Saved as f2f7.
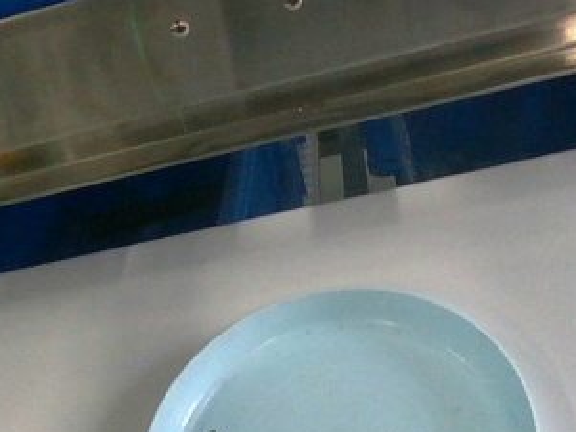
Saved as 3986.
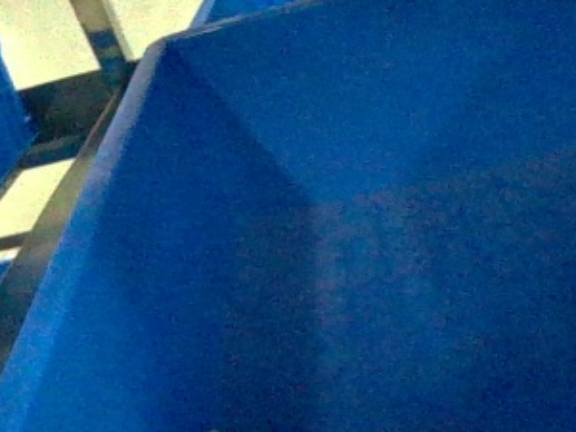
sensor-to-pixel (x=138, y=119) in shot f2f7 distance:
42.9 cm
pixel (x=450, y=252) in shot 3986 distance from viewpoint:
56.7 cm
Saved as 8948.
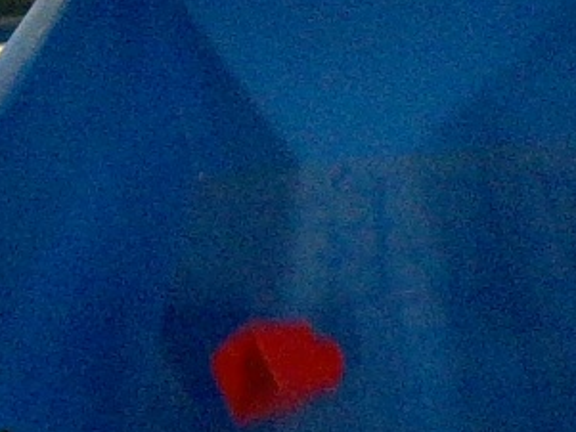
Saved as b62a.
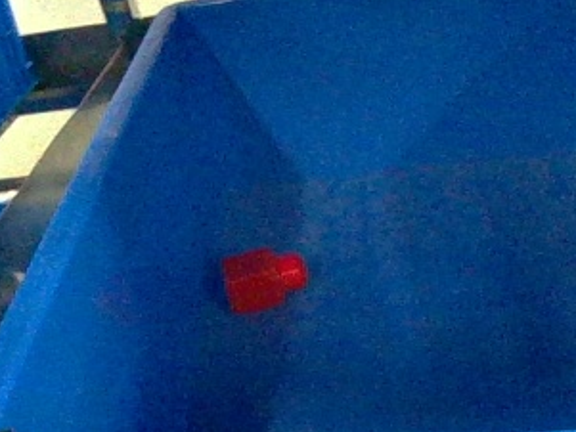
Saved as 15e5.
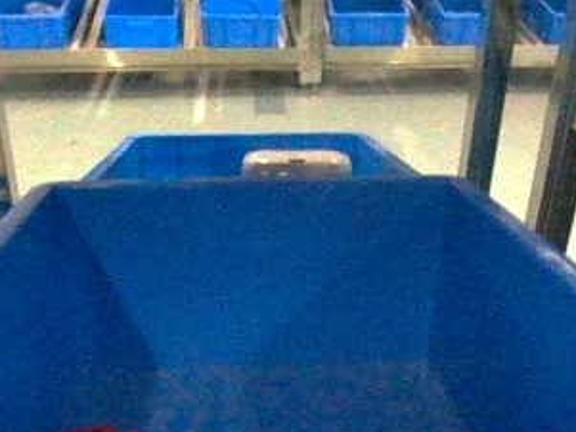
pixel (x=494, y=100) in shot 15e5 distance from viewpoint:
102.7 cm
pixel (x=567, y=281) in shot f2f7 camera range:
41.5 cm
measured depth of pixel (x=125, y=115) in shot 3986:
48.4 cm
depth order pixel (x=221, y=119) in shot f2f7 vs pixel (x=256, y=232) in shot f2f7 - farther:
pixel (x=256, y=232) in shot f2f7
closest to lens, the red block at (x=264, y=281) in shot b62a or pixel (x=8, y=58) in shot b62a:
the red block at (x=264, y=281) in shot b62a
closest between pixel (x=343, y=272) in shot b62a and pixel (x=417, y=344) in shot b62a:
pixel (x=417, y=344) in shot b62a
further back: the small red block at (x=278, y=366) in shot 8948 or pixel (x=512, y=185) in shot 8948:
pixel (x=512, y=185) in shot 8948
